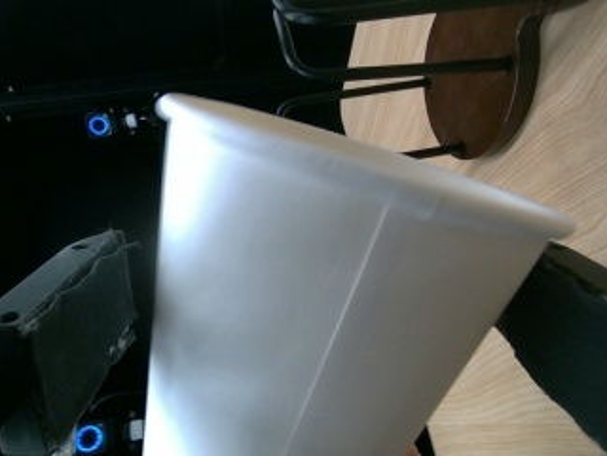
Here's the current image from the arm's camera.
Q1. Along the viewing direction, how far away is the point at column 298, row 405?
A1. approximately 0.078 metres

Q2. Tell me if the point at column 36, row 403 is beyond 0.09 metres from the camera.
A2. no

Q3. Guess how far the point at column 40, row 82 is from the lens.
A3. approximately 1.195 metres

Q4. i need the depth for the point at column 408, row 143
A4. approximately 0.390 metres

